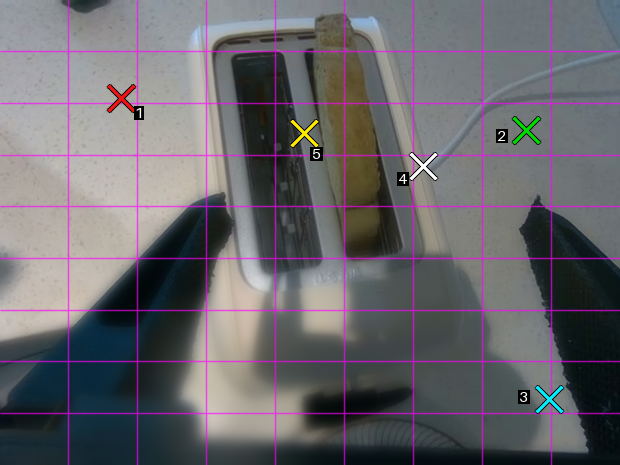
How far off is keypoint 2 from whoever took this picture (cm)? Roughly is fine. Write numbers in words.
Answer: Forty-four centimetres
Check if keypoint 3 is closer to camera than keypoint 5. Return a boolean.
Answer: False
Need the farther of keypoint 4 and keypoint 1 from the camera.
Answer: Keypoint 1
